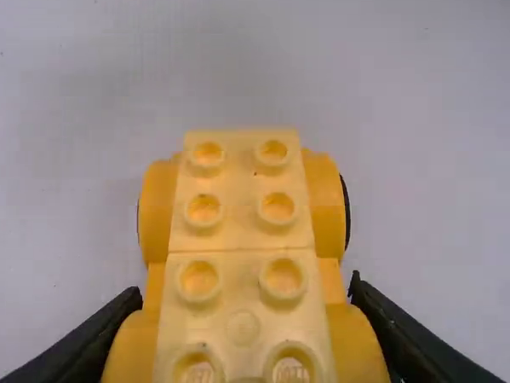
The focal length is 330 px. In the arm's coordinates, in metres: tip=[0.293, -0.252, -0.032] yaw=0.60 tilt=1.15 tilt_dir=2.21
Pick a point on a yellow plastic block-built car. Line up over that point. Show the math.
Yellow plastic block-built car: pixel (242, 285)
Going straight down, the gripper lands at: (246, 302)
Offset right in the picture: about 0.002 m
Offset up in the picture: about -0.008 m (as if seen from straight overhead; perspective puts the point's pixel above the landing spot)
Picture right, in the arm's axes = (cos(yaw), sin(yaw)) = (cos(0.60), sin(0.60)) = (0.825, 0.565)
Picture up, in the arm's axes = (-sin(yaw), cos(yaw)) = (-0.565, 0.825)
Move = offset right * picture right + offset up * picture up = 0.002 * (0.825, 0.565) + (-0.008) * (-0.565, 0.825) = (0.006, -0.005) m
New position = tip + move = (0.293, -0.252) + (0.006, -0.005) = (0.299, -0.257) m
Length of the move = sqrt(0.006^2 + (-0.005)^2) = 0.008 m
Lined up before moving (within 0.02 m)? 0.008 < 0.02, so yes
